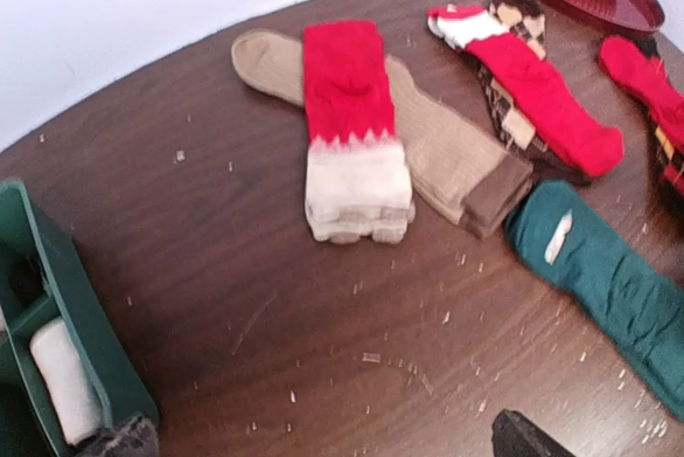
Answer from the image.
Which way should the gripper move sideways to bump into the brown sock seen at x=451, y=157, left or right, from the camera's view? Right.
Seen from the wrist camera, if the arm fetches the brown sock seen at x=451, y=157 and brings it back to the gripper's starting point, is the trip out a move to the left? No.
